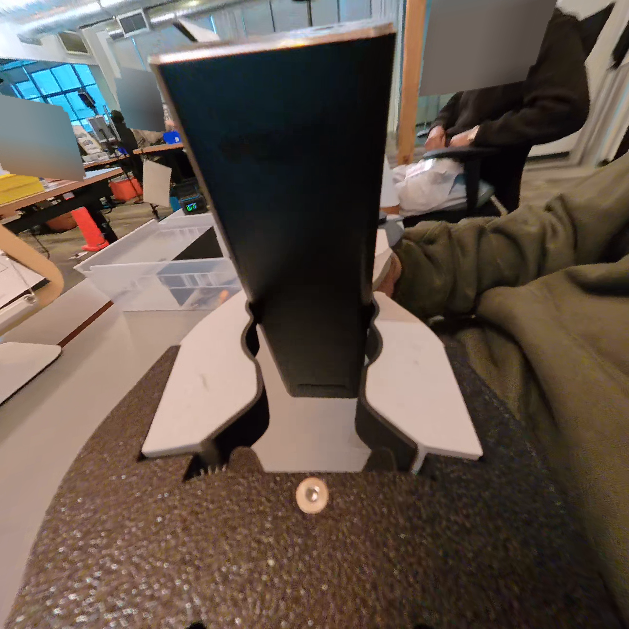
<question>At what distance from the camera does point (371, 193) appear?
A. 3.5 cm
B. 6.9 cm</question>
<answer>B. 6.9 cm</answer>
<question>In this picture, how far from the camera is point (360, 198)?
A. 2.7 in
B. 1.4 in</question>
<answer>A. 2.7 in</answer>
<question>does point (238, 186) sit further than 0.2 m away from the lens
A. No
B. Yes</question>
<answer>A. No</answer>
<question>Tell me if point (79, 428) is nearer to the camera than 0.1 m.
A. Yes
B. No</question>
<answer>B. No</answer>
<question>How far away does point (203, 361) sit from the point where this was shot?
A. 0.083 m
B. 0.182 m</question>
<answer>A. 0.083 m</answer>
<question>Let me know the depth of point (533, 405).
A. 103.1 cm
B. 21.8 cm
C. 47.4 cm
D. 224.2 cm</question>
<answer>B. 21.8 cm</answer>
